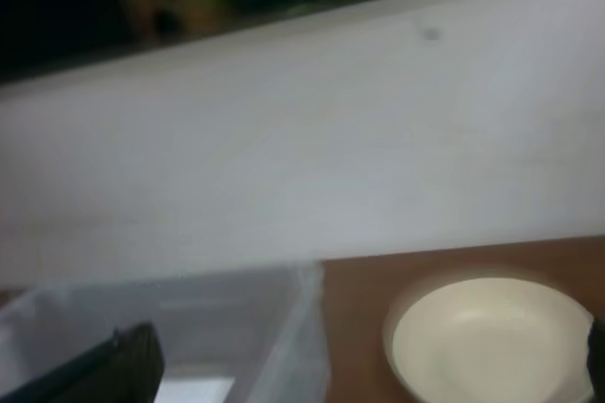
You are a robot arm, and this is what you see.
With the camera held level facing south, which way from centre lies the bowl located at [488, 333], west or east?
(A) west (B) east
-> A
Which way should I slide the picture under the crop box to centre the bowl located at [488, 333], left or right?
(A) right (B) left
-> B
